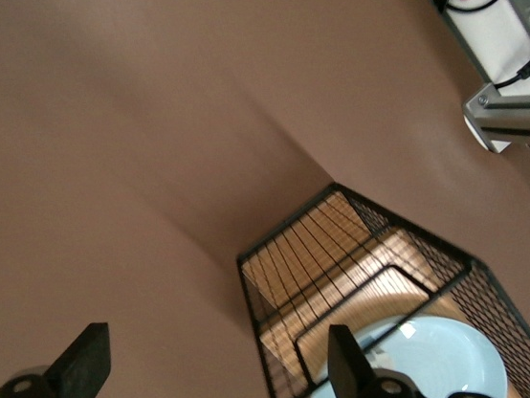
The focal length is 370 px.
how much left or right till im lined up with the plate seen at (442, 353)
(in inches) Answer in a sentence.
The arm's lateral step to align the jaws with the plate seen at (442, 353) is 7.5 inches to the right.
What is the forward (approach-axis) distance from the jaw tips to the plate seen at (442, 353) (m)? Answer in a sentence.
Along the gripper's pointing direction, the plate seen at (442, 353) lies ahead of the fingertips by 0.159 metres.
